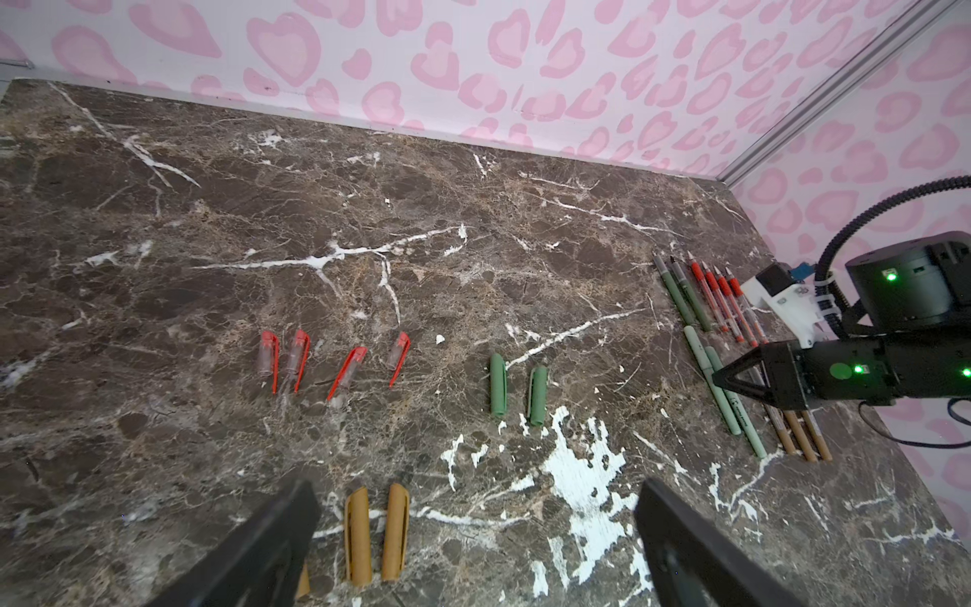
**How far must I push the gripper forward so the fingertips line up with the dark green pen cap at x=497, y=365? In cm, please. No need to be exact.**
around 22 centimeters

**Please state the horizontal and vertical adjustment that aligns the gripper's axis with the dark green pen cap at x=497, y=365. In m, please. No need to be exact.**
0.03 meters right, 0.12 meters down

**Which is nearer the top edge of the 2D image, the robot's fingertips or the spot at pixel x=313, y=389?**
the spot at pixel x=313, y=389

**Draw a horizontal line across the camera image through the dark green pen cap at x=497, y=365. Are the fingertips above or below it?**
below

